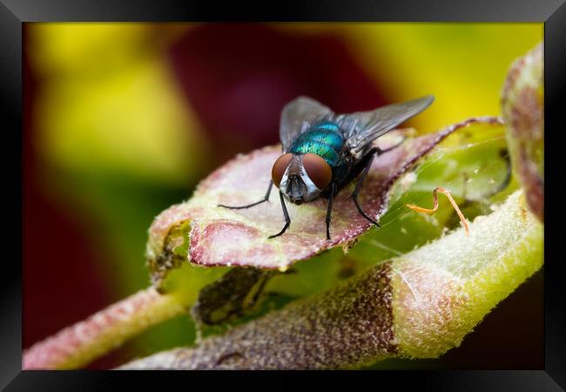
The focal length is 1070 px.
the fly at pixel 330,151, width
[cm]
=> 0.8cm
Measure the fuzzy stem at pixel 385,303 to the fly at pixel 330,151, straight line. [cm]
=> 0.9cm
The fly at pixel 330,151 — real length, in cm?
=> 1.3cm
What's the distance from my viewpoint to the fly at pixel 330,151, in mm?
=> 57mm
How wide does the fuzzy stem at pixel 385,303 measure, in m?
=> 0.005m
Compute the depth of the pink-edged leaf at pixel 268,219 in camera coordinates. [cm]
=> 5.3cm
